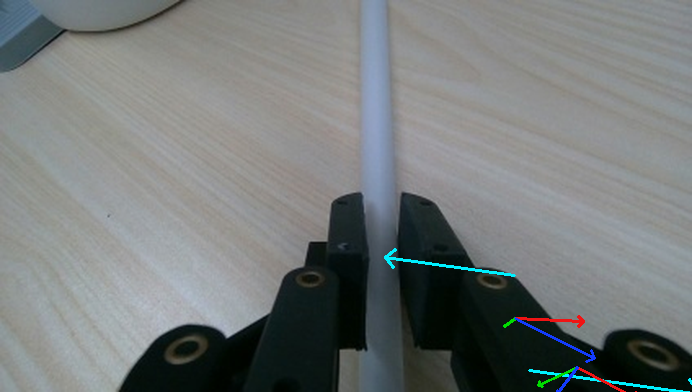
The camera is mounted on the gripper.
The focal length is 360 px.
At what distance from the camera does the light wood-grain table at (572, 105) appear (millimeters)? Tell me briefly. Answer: The camera is 133 mm from the light wood-grain table at (572, 105).
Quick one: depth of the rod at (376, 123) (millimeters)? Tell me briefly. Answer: 129 mm, roughly.
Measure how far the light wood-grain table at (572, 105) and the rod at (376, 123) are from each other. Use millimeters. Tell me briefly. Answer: About 75 mm apart.
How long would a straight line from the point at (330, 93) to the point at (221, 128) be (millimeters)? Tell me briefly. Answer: 46 mm or so.
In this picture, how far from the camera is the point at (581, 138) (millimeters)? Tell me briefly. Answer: That's 127 mm.
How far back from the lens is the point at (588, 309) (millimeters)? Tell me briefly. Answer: Approximately 101 mm.
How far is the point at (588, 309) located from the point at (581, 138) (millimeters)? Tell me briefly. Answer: Best guess: 61 mm.
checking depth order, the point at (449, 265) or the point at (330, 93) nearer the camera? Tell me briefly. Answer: Going with the point at (449, 265).
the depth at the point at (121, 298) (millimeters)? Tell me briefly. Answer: I'd say 114 mm.
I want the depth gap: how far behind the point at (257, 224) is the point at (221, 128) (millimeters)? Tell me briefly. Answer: Estimated 20 mm.
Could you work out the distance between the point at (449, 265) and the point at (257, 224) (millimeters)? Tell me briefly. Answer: That's roughly 73 mm.
